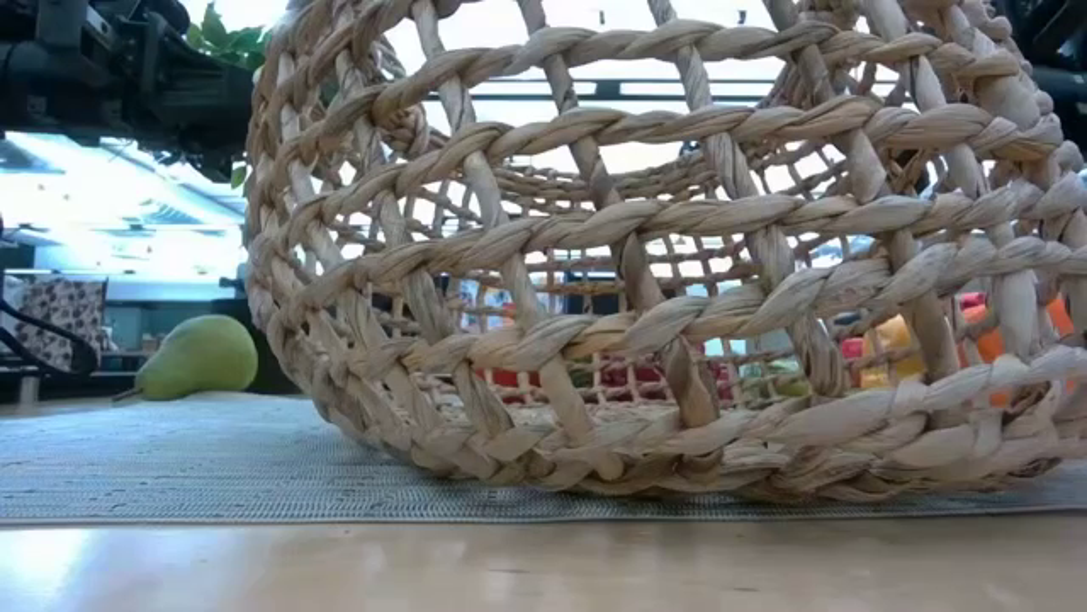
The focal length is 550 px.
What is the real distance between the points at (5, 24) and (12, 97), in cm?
5.8
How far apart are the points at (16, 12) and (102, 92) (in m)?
0.127
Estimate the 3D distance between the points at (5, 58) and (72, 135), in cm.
5.0
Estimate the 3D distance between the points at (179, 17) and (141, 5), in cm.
3.7
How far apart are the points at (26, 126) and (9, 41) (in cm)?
5.0
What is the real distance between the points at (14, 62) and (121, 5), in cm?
8.2
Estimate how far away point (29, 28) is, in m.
0.362
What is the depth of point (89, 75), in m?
0.289
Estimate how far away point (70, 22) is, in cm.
28.0
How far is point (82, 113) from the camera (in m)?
0.348
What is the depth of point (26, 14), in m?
0.360
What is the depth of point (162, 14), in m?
0.380
